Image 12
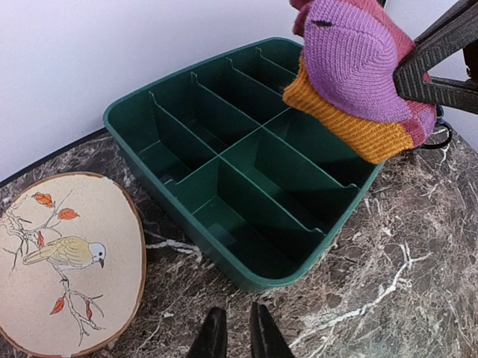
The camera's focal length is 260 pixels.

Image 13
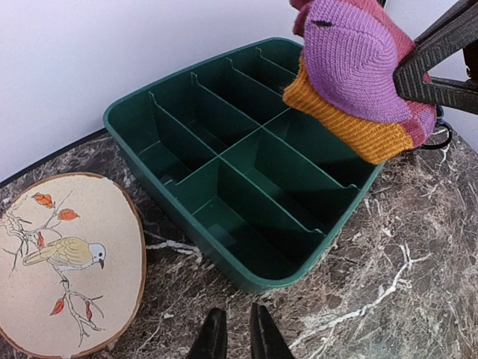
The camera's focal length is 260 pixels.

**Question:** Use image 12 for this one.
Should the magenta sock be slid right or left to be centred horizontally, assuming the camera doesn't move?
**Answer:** left

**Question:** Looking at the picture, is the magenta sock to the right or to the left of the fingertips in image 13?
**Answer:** right

